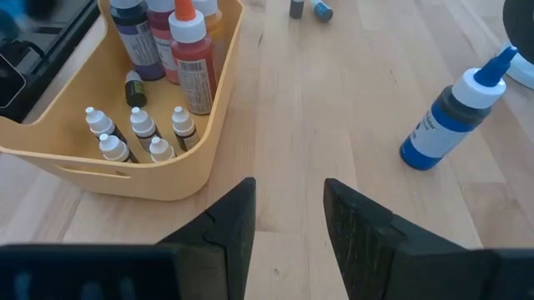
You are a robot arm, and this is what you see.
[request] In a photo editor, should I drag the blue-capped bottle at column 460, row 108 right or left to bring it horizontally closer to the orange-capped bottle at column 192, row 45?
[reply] left
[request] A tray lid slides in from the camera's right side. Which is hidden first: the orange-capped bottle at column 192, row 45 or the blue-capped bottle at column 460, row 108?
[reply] the blue-capped bottle
